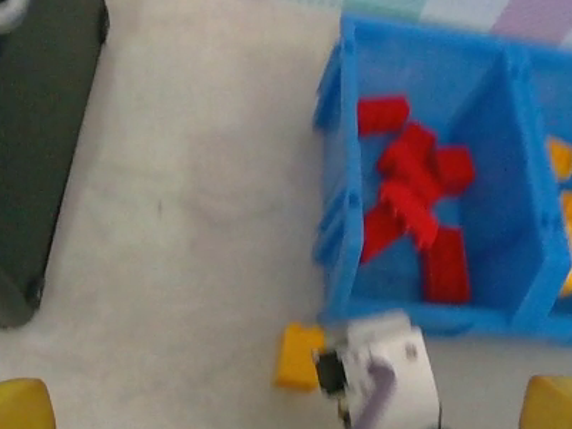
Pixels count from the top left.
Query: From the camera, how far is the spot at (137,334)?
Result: 0.43 m.
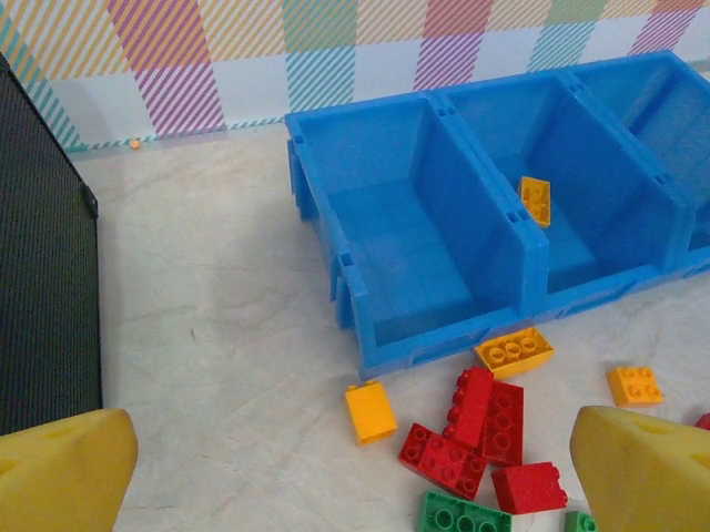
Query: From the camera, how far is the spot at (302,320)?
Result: 0.42 m.
